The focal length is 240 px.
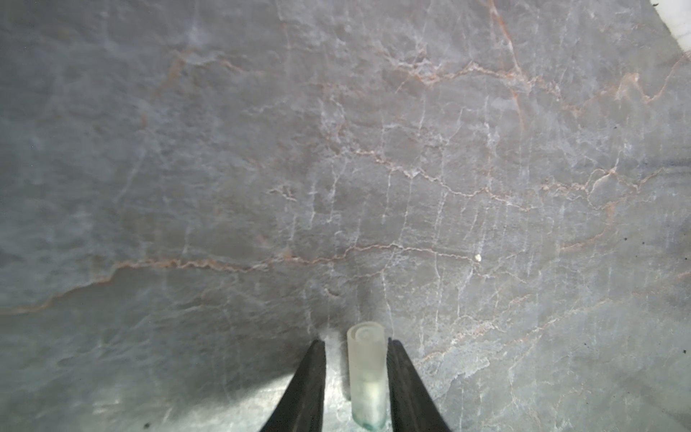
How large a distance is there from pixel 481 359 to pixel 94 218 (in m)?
0.182

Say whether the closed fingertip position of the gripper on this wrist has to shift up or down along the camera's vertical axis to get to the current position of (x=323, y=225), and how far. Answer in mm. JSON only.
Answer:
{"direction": "up", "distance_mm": 47}

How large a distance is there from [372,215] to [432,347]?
2.94 inches

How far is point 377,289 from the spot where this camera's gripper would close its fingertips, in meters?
0.026

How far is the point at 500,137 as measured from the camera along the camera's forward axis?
128mm

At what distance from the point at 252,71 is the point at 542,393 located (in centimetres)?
25.3

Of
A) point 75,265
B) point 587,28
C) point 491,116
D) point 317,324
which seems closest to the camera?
point 75,265

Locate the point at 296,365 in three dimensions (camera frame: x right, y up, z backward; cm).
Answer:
(-2.3, -5.6, -9.5)

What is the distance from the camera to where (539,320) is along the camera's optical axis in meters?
0.161

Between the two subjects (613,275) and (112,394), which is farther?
(613,275)

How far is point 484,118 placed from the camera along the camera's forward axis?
0.122 m

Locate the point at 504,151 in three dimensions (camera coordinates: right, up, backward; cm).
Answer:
(8.1, 3.1, -13.0)

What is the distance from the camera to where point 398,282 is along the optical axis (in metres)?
0.111

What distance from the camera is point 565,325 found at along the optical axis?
176 mm

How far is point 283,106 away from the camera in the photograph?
0.275 feet

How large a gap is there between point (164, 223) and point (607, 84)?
0.865 feet

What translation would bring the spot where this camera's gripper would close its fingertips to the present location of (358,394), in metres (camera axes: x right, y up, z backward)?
(0.003, -0.018, -0.004)

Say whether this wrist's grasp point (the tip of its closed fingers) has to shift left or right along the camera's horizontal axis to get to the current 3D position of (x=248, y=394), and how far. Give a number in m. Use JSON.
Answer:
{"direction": "left", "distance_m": 0.038}

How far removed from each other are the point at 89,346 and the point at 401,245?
0.108 metres

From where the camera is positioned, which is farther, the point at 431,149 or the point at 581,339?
the point at 581,339

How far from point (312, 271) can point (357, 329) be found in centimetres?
3.1

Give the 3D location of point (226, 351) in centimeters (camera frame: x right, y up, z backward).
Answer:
(-4.4, -4.5, -8.4)

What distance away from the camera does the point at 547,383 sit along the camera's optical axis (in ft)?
0.572

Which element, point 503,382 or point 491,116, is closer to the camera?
point 491,116

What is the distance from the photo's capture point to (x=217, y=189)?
78 mm

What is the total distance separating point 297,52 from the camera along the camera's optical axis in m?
0.084

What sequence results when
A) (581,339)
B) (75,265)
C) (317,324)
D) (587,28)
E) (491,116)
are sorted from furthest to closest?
(581,339), (587,28), (491,116), (317,324), (75,265)
